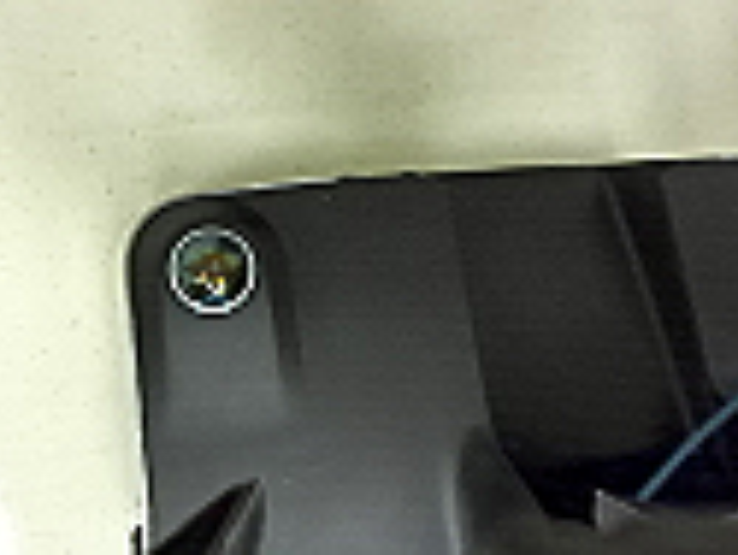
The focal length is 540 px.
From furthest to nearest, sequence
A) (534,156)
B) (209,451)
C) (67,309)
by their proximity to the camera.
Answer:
(534,156) > (67,309) > (209,451)

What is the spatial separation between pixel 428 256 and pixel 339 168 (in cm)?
32.6

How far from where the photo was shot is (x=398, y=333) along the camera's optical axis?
36.3 cm

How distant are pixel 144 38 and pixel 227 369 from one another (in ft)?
1.544

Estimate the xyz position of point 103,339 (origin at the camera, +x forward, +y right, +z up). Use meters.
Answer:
(0.577, -0.293, -0.068)

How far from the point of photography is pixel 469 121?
727mm

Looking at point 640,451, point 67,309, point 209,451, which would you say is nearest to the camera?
point 209,451

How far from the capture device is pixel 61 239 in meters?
0.574

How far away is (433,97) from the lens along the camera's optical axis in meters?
0.714

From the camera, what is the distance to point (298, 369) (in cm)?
34.4

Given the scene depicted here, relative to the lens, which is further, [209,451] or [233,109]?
[233,109]

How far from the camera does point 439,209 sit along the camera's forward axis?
0.385 meters

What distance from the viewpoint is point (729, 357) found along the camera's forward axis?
0.435 m

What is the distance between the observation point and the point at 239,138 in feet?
2.080

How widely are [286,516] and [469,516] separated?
116 mm

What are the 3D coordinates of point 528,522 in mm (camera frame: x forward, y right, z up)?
(276, 80, -124)

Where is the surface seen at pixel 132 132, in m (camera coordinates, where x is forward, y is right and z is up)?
(0.601, -0.271, 0.166)

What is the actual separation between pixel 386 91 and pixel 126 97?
1.037 ft

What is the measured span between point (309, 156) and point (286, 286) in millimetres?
347

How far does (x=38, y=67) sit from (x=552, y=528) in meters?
0.660

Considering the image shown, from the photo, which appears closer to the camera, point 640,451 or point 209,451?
point 209,451

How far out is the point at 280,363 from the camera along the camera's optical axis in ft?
1.120
